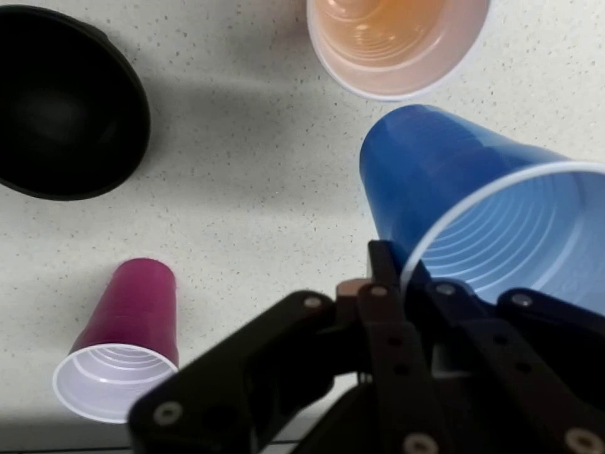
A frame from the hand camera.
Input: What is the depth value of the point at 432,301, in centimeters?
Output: 12.2 cm
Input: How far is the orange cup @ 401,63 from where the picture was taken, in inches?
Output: 10.4 in
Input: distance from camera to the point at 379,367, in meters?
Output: 0.088 m
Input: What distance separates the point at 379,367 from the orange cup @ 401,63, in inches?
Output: 8.6 in
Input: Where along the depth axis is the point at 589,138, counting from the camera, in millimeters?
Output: 410 mm
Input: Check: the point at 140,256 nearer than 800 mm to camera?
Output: yep
